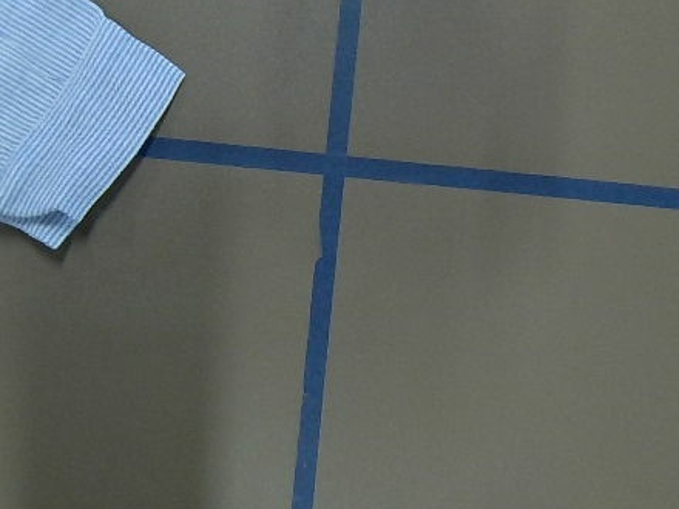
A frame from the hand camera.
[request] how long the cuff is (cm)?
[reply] 10.2
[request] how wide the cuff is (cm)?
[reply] 4.3
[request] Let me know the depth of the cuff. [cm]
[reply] 32.9
